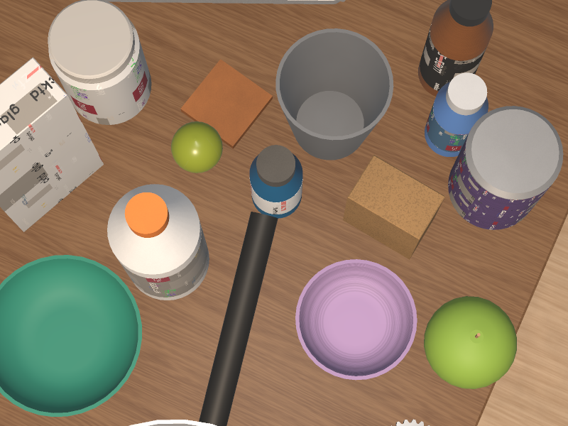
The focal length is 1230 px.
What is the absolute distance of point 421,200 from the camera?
0.947m

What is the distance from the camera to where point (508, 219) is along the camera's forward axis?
98.4 cm

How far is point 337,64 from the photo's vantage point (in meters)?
1.003

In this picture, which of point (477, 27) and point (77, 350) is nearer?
point (477, 27)

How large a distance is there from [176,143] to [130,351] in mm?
173

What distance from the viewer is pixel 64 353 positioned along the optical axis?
39.15 inches

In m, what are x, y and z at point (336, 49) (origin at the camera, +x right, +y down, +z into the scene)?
(0.042, -0.131, 0.980)

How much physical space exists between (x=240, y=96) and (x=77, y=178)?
153mm

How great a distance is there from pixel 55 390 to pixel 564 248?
107.9 centimetres

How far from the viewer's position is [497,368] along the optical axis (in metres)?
0.940

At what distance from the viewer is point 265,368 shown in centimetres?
99.5

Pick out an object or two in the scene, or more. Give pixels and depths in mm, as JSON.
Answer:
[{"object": "bottle", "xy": [159, 241], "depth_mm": 877}]

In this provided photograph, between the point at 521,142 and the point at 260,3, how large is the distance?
0.277 m

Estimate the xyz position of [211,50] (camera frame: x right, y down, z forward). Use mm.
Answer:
(-62, -141, 1060)

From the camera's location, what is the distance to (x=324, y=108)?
1.043 metres

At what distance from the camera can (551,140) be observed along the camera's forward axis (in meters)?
0.926

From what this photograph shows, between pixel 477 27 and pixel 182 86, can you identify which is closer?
pixel 477 27
